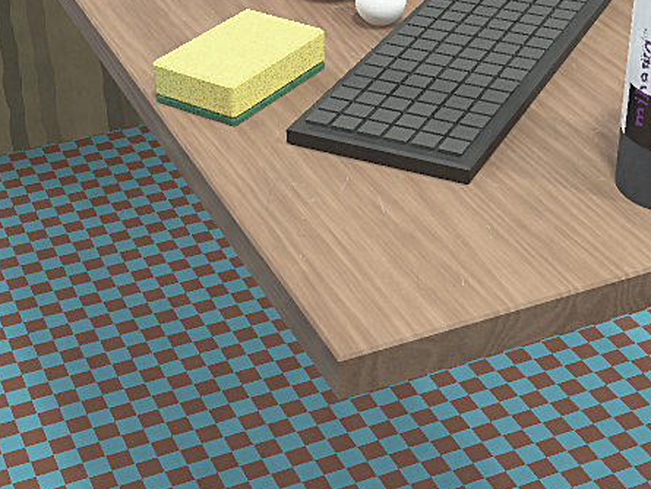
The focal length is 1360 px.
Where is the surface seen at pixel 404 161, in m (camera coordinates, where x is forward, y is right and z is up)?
(0.870, 0.051, 0.053)

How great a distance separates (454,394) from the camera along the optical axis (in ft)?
6.013

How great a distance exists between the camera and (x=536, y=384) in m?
1.848

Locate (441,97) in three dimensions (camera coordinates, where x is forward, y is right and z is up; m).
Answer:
(0.924, 0.079, 0.100)

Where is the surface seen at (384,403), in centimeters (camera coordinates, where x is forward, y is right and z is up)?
(182.0, 7.8, -21.2)

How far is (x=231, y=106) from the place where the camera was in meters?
0.920

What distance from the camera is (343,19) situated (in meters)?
1.077

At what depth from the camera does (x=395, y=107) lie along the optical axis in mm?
912

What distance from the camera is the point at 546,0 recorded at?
3.477 ft

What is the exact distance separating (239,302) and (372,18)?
1.018 m

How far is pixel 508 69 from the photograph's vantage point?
958mm

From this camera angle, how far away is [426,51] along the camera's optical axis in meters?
0.985

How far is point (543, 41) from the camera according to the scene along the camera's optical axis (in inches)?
39.22
